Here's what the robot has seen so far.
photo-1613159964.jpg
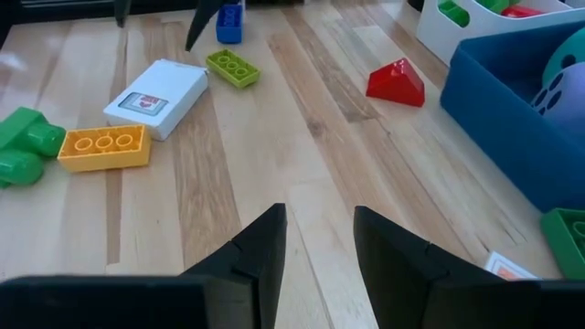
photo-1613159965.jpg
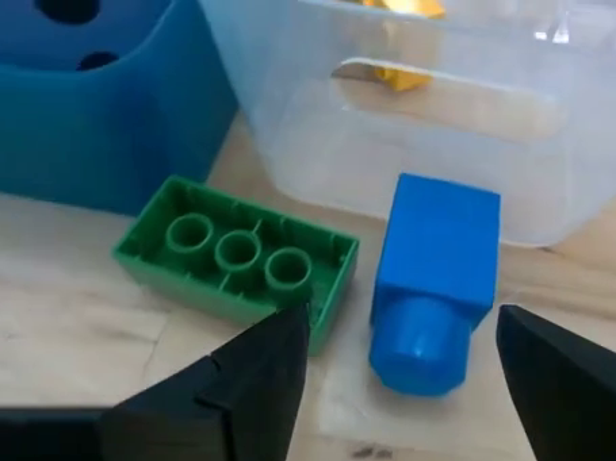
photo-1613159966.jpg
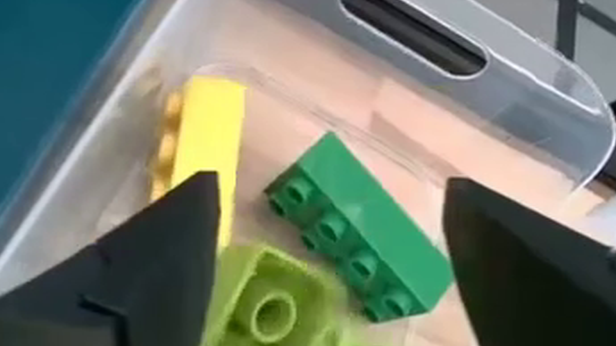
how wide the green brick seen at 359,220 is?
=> 3.1 cm
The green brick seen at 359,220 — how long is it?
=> 6.4 cm
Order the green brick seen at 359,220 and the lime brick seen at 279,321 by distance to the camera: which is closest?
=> The lime brick
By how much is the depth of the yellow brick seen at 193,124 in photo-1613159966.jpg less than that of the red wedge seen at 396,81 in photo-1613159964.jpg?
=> 14.2 cm
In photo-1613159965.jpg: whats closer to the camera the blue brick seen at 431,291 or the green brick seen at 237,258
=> The blue brick
